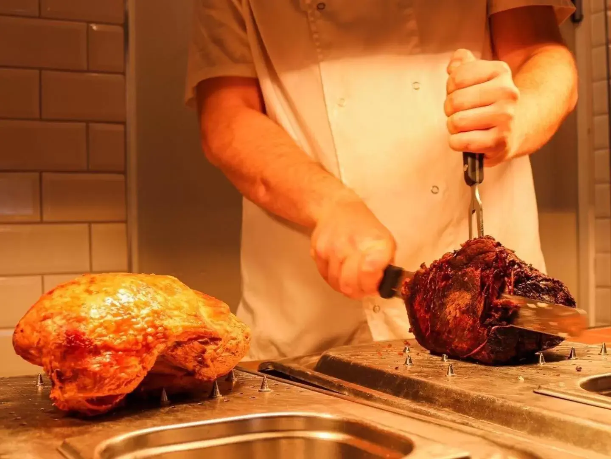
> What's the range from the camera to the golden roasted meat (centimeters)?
approximately 107.9 centimeters
